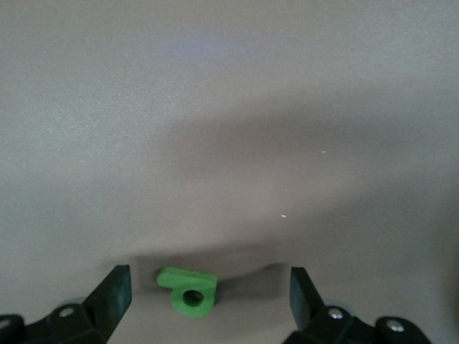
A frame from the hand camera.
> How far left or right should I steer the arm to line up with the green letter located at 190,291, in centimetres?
1.2 to the left
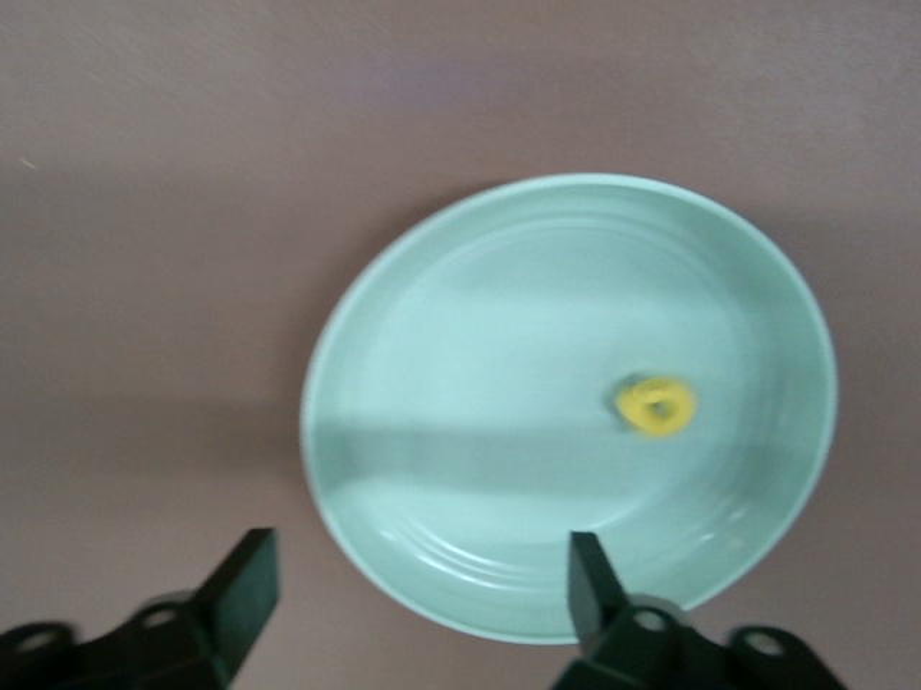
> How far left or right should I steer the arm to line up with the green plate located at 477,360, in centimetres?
1.6 to the right
